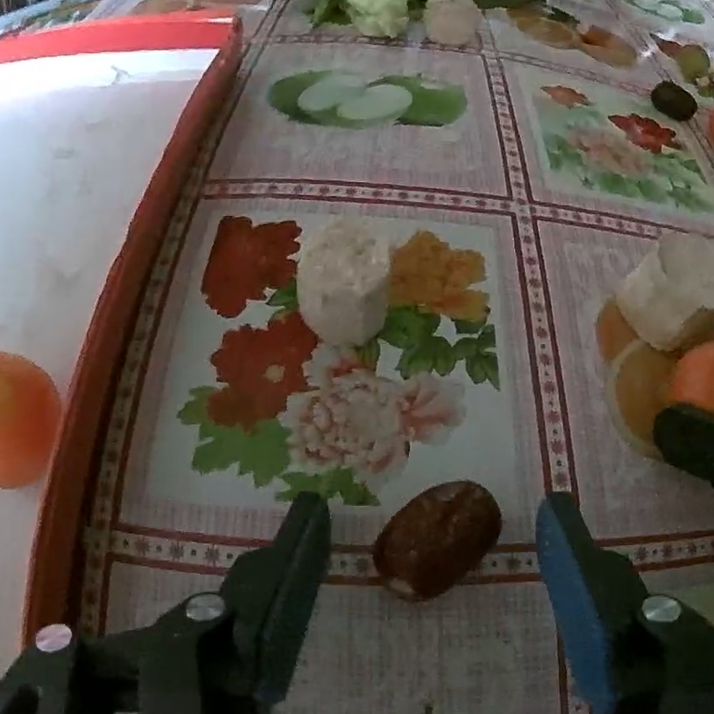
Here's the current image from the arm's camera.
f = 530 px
How long is the dark brown fruit at pixel (437, 538) from one end to the other? 3.1cm.
how wide would u say the dark brown fruit at pixel (437, 538) is 2.1cm.
How far into the scene is the red-rimmed white tray at pixel (3, 210), counting from the camera? 14.9cm.
